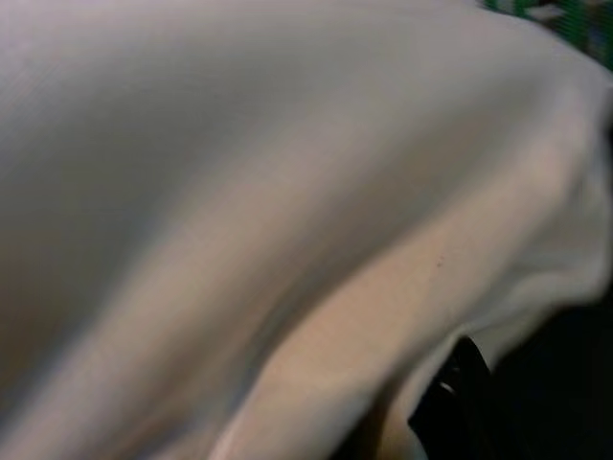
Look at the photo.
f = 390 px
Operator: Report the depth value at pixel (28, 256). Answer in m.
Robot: 0.084 metres
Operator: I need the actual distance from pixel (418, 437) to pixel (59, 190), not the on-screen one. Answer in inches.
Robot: 3.6 inches
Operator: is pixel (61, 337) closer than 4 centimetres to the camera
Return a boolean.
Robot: false
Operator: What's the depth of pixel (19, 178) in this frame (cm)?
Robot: 9.0 centimetres
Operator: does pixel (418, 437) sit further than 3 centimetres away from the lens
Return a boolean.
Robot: true
